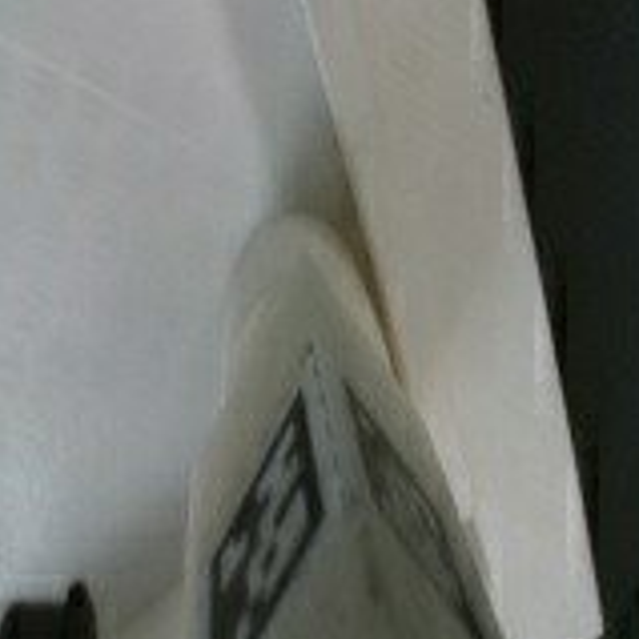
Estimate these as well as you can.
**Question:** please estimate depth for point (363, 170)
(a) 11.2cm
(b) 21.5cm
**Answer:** (a)

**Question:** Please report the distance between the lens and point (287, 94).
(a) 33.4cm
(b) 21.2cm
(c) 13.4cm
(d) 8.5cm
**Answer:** (c)

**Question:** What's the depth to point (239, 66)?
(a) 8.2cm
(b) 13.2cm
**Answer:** (b)

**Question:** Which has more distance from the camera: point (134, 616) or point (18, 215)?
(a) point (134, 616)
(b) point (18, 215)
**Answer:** (a)

